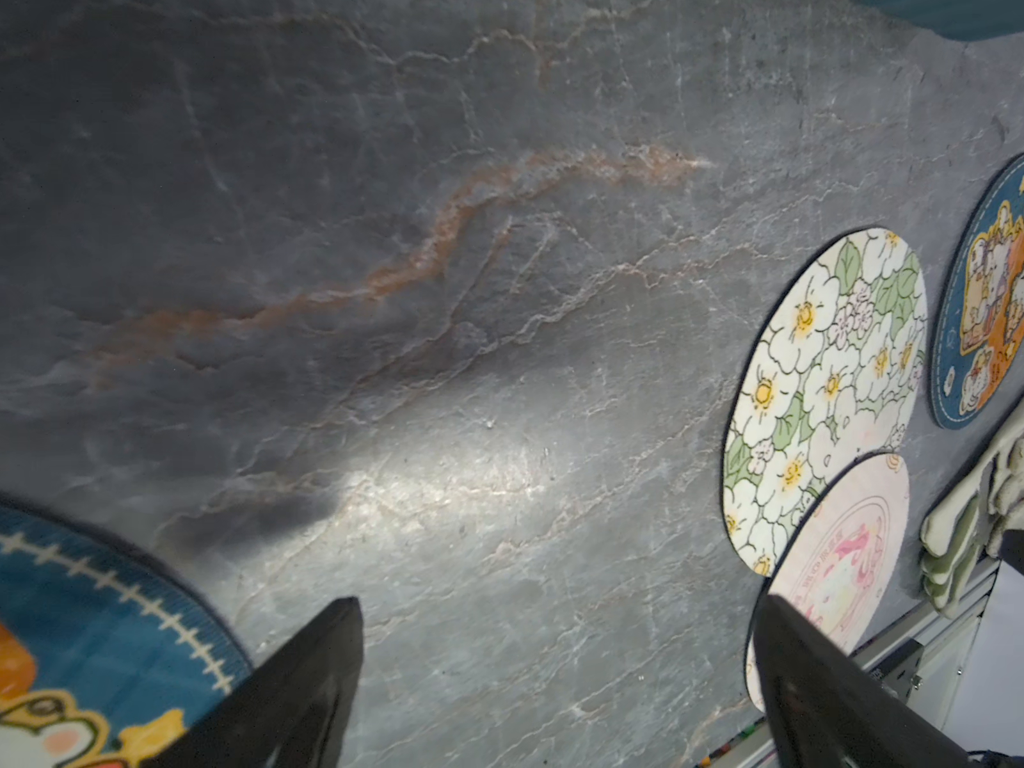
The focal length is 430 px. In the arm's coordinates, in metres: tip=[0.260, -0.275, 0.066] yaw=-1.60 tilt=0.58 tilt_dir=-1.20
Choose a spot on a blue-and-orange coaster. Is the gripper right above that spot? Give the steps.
Blue-and-orange coaster: at (83, 660)
Where the gripper would land: (465, 515)
Offset right in the image ≈ -0.089 m
Offset up in the image ≈ -0.007 m
Image right, in the arm's axes = (cos(yaw), sin(yaw)) = (cos(-1.60), sin(-1.60)) = (-0.029, -1.000)
Image up, in the arm's axes = (-sin(yaw), cos(yaw)) = (1.000, -0.029)
Move = offset right * image right + offset up * image up = -0.089 * (-0.029, -1.000) + (-0.007) * (1.000, -0.029) = (-0.004, 0.089) m
Goal = tip + move = (0.260, -0.275) + (-0.004, 0.089) = (0.256, -0.186) m
Length of the move = sqrt((-0.004)^2 + 0.089^2) = 0.089 m
Lined up (within 0.02 m)? 0.089 >= 0.02, so no
